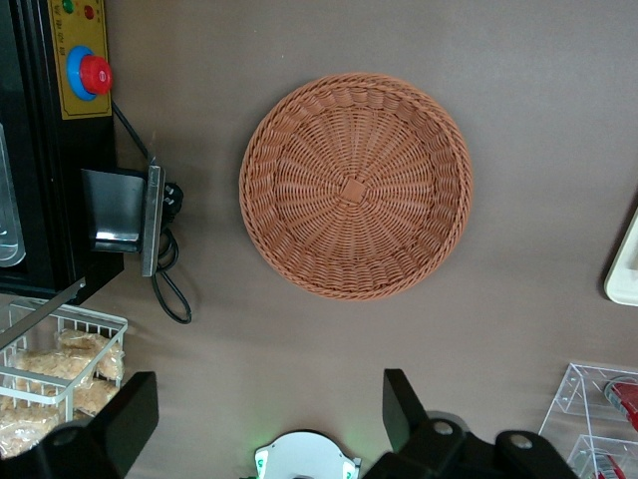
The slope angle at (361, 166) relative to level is 3 degrees.
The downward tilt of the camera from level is 69 degrees.
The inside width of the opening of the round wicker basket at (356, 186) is 273 millimeters.
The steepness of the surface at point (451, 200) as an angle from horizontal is 62 degrees.
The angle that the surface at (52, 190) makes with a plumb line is 20 degrees.
